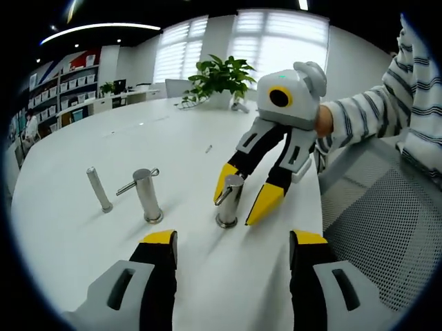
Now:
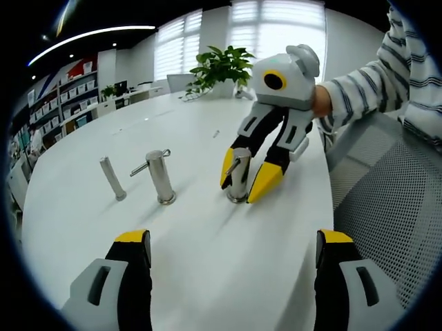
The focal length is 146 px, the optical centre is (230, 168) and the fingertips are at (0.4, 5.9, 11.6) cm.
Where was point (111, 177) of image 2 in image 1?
[98, 187]
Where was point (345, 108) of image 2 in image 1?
[346, 130]
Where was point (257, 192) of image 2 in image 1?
[257, 213]
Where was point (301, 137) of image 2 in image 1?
[304, 158]
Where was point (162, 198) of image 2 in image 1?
[149, 216]
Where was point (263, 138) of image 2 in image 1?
[261, 156]
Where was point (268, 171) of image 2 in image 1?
[269, 193]
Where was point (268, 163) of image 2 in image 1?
[270, 185]
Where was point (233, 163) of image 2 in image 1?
[225, 191]
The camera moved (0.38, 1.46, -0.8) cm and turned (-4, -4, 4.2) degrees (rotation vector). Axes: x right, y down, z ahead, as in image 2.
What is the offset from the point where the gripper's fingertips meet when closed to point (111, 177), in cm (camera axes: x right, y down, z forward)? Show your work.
Same point in image 1: (98, 187)
Lens distortion: too large to triangulate
Estimated depth ≈ 13.8 cm
Right of the camera ≈ -14.9 cm
Down from the camera ≈ 1.1 cm
Offset = (right, down, depth) − fingertips = (-14.9, 1.1, 13.8) − (0.4, 5.9, 11.6) = (-15.3, -4.8, 2.2) cm
Between the fingers? no
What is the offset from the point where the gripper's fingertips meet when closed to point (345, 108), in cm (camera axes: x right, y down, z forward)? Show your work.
Same point in image 1: (346, 130)
Lens distortion: too large to triangulate
Estimated depth ≈ 17.0 cm
Right of the camera ≈ 18.9 cm
Down from the camera ≈ -9.9 cm
Offset = (right, down, depth) − fingertips = (18.9, -9.9, 17.0) − (0.4, 5.9, 11.6) = (18.5, -15.8, 5.4) cm
Between the fingers? no
